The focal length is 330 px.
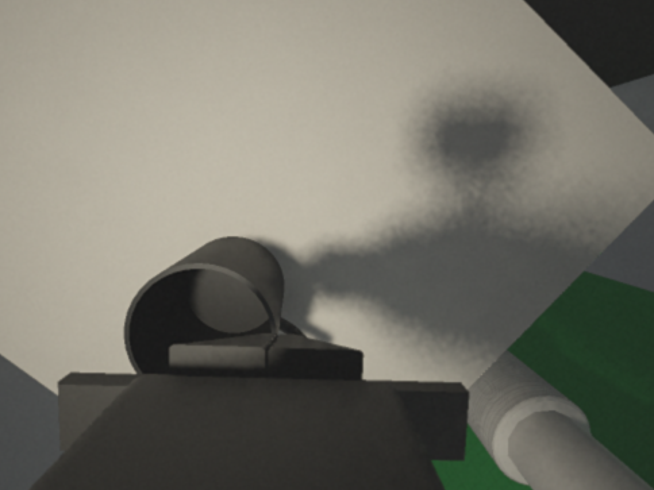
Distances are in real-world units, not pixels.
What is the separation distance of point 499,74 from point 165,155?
0.938 feet

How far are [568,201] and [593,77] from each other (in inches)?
4.09

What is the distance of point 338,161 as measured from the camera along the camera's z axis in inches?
10.89

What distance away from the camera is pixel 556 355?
627mm

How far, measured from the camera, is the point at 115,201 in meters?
0.27

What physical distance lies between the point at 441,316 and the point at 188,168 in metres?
0.26

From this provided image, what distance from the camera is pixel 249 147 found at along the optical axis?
0.879ft

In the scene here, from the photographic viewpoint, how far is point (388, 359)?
1.031 feet

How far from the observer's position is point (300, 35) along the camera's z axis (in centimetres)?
25.5

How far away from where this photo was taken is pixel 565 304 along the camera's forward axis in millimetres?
681

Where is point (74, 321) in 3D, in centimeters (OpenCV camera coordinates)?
(-22.6, 6.8, 28.2)

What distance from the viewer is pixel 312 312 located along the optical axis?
29.9cm

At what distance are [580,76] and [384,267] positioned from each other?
0.746ft

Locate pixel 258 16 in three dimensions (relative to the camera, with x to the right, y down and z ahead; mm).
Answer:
(-56, -183, 250)
